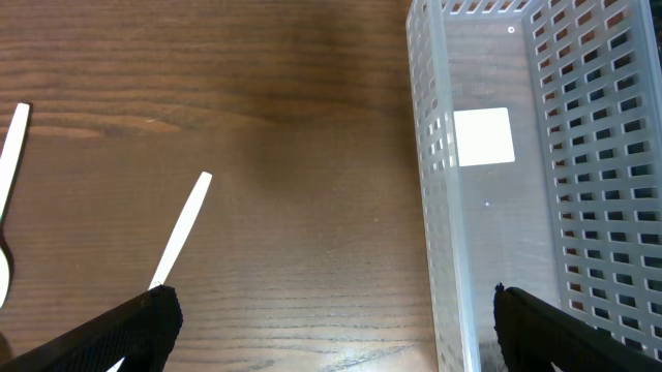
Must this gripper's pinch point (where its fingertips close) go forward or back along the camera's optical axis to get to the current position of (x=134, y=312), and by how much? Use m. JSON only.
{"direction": "back", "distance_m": 0.019}

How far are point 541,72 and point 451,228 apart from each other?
182 mm

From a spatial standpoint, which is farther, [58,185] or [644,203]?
[58,185]

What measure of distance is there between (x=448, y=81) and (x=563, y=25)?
0.138 metres

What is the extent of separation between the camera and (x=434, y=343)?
0.852 ft

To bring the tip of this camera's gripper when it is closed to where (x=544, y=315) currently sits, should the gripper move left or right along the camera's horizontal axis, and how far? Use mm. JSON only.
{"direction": "right", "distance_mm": 48}

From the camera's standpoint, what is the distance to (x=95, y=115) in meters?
0.263

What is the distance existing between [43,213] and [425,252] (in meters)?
0.296

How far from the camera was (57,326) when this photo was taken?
0.811ft

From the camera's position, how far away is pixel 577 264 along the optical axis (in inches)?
9.80

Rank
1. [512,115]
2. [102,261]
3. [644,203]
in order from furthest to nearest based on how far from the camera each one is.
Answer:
[512,115] → [102,261] → [644,203]

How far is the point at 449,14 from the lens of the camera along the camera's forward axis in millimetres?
279

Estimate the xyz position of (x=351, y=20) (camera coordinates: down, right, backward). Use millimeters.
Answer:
(-140, 15, -280)

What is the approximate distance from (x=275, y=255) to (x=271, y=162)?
7.3 cm

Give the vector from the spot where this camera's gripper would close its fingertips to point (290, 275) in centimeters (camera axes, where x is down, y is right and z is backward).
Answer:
(3.5, -3.2, -16.4)

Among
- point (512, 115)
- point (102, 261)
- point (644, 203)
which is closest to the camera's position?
point (644, 203)

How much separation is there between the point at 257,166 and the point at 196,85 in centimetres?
8.3

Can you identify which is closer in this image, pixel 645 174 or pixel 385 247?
pixel 645 174

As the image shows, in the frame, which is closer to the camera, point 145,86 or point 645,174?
point 645,174

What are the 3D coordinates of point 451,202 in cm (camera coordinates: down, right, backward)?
(0.8, 6.3, -18.0)

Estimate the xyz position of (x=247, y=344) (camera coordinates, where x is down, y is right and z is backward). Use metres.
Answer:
(0.119, -0.065, -0.253)

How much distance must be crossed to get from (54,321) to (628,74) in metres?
0.424

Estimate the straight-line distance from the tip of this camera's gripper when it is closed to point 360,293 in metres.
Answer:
0.174

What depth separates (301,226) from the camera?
10.34 inches

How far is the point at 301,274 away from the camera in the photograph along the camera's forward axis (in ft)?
0.852

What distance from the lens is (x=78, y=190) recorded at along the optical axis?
10.10 inches

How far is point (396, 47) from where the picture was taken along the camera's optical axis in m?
0.280
